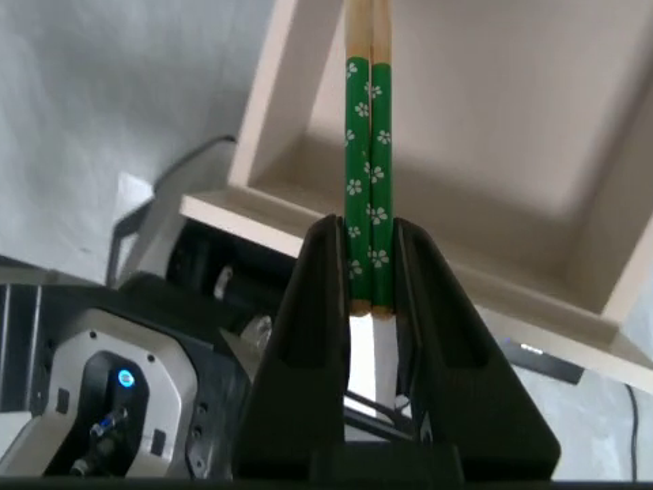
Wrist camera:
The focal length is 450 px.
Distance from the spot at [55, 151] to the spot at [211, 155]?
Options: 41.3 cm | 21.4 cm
41.3 cm
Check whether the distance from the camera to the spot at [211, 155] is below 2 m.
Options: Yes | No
Yes
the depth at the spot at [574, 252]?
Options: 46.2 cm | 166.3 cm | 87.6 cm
46.2 cm
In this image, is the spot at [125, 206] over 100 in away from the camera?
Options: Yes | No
No
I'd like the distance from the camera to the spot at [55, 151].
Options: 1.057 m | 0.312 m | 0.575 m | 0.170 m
1.057 m
